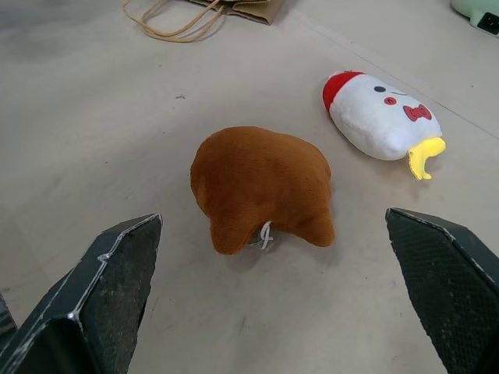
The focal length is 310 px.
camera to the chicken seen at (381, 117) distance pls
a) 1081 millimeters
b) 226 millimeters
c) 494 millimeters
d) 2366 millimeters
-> b)
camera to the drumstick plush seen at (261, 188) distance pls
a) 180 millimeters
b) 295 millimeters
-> a)
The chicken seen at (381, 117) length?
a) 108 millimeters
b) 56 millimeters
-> a)
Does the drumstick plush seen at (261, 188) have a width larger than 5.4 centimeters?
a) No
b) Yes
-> b)
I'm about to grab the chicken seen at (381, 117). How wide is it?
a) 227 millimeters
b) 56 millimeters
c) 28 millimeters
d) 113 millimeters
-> b)
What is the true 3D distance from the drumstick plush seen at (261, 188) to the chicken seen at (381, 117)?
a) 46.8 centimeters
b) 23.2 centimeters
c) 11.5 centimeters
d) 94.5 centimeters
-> c)
